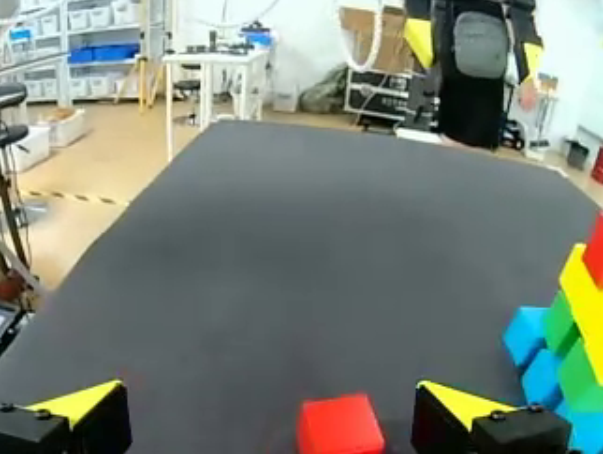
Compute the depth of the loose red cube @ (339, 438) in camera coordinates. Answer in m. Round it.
0.15

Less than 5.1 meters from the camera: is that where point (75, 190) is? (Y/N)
Y

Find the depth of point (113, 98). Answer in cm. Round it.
412

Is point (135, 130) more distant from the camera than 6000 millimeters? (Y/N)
N

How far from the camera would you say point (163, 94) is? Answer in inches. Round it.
160

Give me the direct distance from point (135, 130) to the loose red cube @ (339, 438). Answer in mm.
3478

